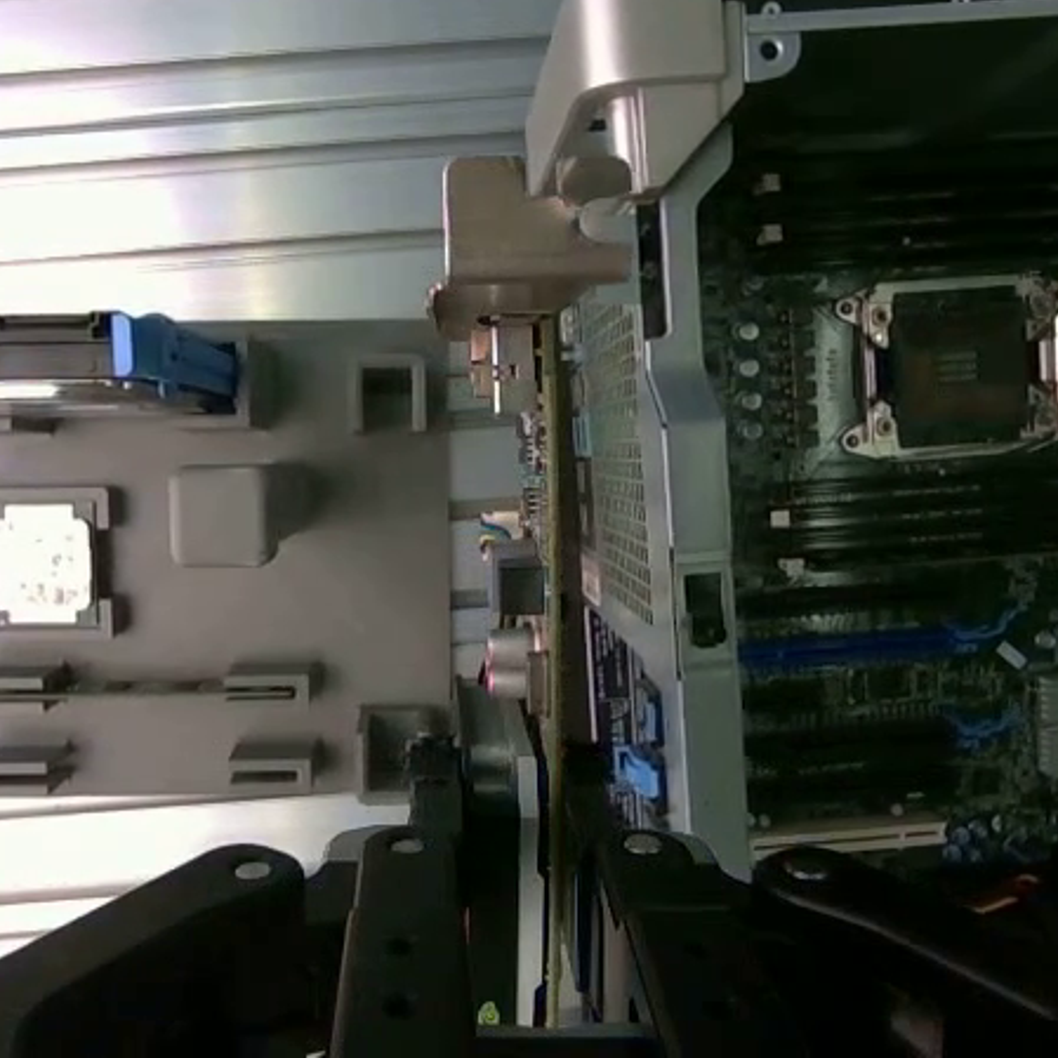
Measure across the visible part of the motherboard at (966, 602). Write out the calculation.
True size ~ 30.4 cm
Edge pixels: (954, 148), (973, 860)
Size in pixels = sqrt((973 - 954)**2 + (860 - 148)**2) = 712 px
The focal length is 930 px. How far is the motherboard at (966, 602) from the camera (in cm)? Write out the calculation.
Distance from the camera = focal length * true size / size in pixels = 930 * 30.4 / 712 = 39.7 cm
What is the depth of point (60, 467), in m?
0.401
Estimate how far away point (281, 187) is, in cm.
40.1
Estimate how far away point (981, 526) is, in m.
0.394
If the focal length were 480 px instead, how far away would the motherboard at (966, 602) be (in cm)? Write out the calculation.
Distance from the camera = focal length * true size / size in pixels = 480 * 30.4 / 712 = 20.5 cm
